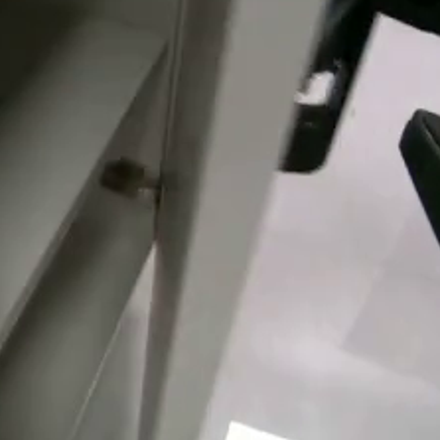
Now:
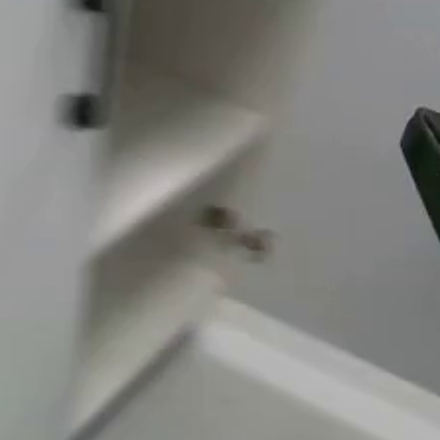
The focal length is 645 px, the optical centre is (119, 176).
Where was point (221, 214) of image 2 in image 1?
[138, 175]
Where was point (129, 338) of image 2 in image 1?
[61, 379]
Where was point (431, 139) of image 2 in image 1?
on the gripper
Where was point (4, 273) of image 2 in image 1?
out of view
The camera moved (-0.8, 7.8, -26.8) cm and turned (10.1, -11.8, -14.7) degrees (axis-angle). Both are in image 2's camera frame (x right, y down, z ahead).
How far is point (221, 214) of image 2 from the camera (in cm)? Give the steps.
Same point in image 1: (138, 175)
Lens distortion: small
Corrected for the turn = (138, 175) rotated by (-10.1, 11.8, 14.7) degrees = (259, 313)
Shift in y = 313 − 214 = 99 px
Pixels from centre = 313 − 176 = 137 px
Depth = (focal length × move down − pixels from centre × move ahead) / shift = (645 × 7.8 − 137 × (-26.8)) / 99 = (5031 − (-3671.6)) / 99 = 8702.6 / 99 = 87.9 cm
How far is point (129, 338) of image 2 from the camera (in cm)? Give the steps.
Same point in image 1: (61, 379)
Lens distortion: small
Corrected for the turn = (61, 379) rotated by (-10.1, 11.8, 14.7) degrees = (125, 504)
Shift in y = 504 − 338 = 166 px
Pixels from centre = 504 − 176 = 328 px
Depth = (focal length × move down − pixels from centre × move ahead) / shift = (645 × 7.8 − 328 × (-26.8)) / 166 = (5031 − (-8790.4)) / 166 = 13821.4 / 166 = 83.3 cm
